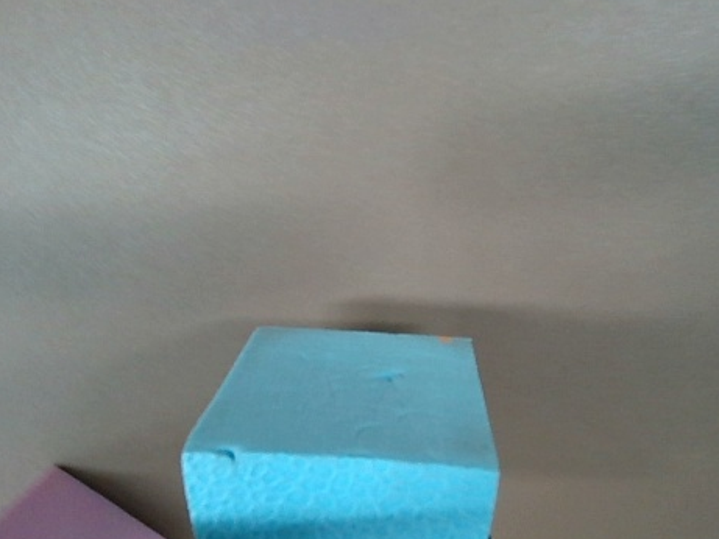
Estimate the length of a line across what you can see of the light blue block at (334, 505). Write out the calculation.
Real span ≈ 5.8 cm
Endpoints: (187, 500), (493, 511)
Span in the image = √((493 − 187)² + (511 − 500)²) = 306 px
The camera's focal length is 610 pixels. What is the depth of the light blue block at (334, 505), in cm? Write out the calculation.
Depth = focal length × real span ÷ span in the image = 610 × 5.8 ÷ 306 = 11.6 cm
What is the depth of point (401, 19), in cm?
17.3
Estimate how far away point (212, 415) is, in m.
0.121
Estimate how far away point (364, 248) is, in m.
0.195
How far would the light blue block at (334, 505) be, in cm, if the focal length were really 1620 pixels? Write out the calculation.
Depth = focal length × real span ÷ span in the image = 1620 × 5.8 ÷ 306 = 30.7 cm
